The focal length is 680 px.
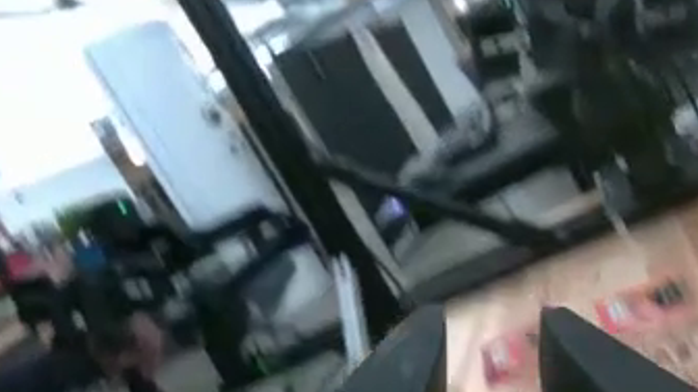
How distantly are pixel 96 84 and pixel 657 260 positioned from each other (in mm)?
4072

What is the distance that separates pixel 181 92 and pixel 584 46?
13.539 ft

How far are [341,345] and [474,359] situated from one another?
0.281 m

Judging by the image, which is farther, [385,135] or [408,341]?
[385,135]

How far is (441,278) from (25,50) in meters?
3.851

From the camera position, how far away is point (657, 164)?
69.6 centimetres

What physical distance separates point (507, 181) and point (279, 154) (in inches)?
18.57

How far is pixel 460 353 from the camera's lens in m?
0.649

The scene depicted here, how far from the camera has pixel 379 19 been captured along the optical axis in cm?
499.8

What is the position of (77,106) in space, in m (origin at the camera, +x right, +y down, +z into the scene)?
(-1.558, -0.517, 4.157)

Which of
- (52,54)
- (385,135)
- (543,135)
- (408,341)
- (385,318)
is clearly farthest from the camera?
(385,135)

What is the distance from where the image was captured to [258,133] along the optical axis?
803 millimetres

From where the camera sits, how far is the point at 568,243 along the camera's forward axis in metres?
0.734

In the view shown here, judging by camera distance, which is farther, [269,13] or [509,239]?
[269,13]

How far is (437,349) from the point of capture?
8.8 cm

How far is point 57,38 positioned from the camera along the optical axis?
162.77 inches

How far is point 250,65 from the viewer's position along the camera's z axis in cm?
79.2

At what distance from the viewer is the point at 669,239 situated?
615 mm

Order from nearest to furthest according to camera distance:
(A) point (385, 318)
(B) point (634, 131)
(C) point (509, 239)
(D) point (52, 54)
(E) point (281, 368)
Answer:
(B) point (634, 131) → (C) point (509, 239) → (A) point (385, 318) → (E) point (281, 368) → (D) point (52, 54)

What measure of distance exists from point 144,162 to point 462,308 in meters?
3.759

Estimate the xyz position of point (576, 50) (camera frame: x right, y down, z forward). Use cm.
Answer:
(19.3, -12.3, 55.9)

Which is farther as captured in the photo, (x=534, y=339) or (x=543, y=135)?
(x=543, y=135)

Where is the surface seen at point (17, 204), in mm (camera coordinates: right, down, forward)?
(-1796, 49, 3932)
